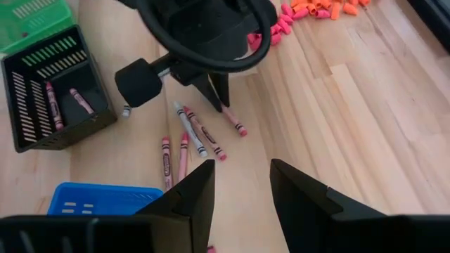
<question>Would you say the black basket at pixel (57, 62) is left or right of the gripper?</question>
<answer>left</answer>
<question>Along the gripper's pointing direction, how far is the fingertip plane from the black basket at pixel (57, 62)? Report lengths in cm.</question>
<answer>25.5 cm</answer>
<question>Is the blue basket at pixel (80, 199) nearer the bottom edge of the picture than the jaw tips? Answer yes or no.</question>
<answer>yes</answer>
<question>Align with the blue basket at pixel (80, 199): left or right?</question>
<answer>left</answer>
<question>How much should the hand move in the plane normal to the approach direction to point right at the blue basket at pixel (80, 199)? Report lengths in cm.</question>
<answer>16.4 cm left; 10.2 cm down</answer>
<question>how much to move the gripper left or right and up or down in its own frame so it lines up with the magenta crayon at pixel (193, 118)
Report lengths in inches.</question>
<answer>2.0 in left; 1.5 in down</answer>
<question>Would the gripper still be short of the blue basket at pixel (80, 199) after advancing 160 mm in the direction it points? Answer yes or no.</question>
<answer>no</answer>
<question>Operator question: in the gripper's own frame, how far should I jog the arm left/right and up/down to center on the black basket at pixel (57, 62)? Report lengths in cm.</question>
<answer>25.9 cm left; 3.0 cm up</answer>
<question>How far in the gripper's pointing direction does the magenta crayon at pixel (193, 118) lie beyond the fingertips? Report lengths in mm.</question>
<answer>192 mm</answer>
